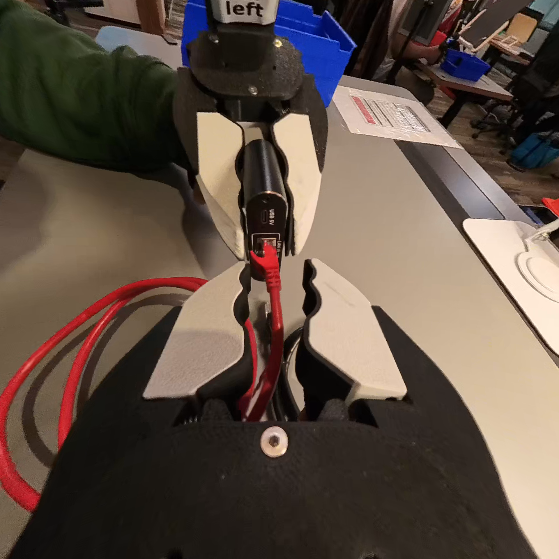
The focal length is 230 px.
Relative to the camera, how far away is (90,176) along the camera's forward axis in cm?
26.5

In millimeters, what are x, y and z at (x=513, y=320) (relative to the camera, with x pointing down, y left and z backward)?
(50, -284, -285)

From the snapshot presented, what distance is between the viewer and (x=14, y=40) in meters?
0.205

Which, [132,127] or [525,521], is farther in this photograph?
[132,127]

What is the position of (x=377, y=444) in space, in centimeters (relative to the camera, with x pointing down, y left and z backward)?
(3.5, -2.1, -4.9)

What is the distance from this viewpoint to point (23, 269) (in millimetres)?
198

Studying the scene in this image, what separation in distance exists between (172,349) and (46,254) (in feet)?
0.728

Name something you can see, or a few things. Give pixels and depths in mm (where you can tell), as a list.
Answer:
- red cord [273,308]
- laminated sheet [393,115]: 550 mm

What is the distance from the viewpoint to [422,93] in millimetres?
1972

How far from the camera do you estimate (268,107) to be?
154 mm

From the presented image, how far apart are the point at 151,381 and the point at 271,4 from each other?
0.210 metres

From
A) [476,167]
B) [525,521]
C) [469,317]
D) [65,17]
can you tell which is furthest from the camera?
[476,167]

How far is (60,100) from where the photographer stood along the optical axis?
220mm

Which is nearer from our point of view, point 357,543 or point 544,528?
point 357,543

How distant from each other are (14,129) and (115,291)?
0.745 ft

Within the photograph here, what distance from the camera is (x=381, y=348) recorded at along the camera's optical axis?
7.5 cm

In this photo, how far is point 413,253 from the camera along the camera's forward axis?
31.1cm

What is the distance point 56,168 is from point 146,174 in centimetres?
9.0
